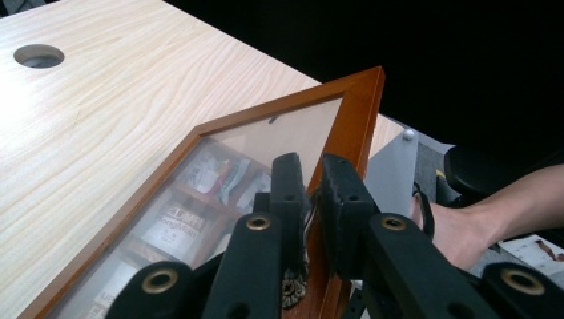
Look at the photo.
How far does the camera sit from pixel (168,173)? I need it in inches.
10.5

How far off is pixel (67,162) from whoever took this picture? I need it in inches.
11.5

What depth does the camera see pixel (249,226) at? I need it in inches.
2.8

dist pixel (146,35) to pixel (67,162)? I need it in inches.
10.3

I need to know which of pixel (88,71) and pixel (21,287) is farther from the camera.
pixel (88,71)

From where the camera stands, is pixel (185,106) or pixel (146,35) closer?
pixel (185,106)

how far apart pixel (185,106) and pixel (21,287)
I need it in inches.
9.9

